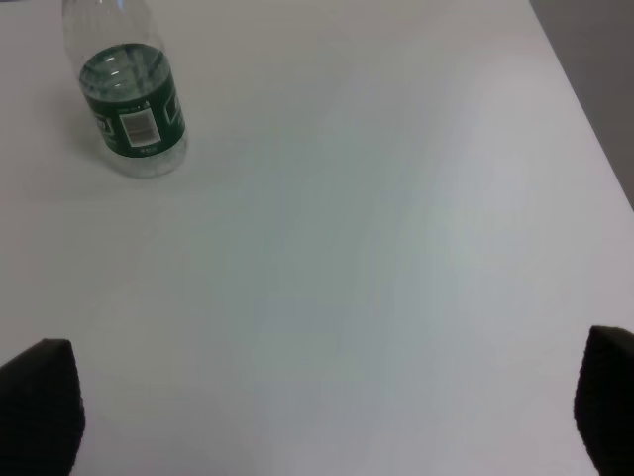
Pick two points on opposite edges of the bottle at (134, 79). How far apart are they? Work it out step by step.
Real size ~ 5.7 cm
Edges: (85, 96), (169, 68)
Apparent size = sqrt((169 - 85)**2 + (96 - 68)**2) = 89 px
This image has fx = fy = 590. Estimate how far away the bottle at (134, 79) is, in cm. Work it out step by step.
Distance = focal length * real size / apparent size = 590 * 5.7 / 89 = 37.8 cm
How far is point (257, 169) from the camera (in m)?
0.447
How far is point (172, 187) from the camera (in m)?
0.436
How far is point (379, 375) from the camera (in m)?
0.347
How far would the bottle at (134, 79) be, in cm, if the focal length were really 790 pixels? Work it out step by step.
Distance = focal length * real size / apparent size = 790 * 5.7 / 89 = 50.6 cm
